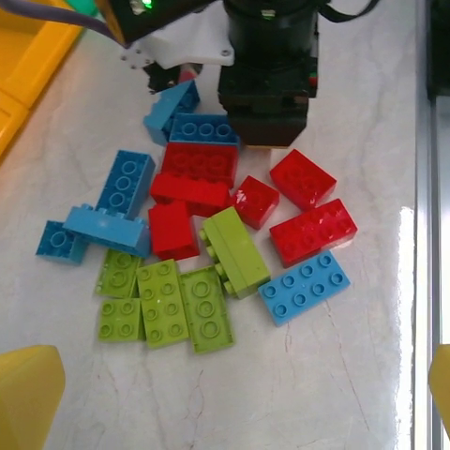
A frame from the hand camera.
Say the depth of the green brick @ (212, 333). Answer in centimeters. 28.2 centimeters.
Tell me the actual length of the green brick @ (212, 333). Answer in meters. 0.064 meters.
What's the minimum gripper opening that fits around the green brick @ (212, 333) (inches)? 1.2 inches.
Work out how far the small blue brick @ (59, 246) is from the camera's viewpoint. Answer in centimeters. 30.5 centimeters.
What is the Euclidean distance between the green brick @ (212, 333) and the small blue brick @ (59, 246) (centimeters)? 14.7 centimeters.
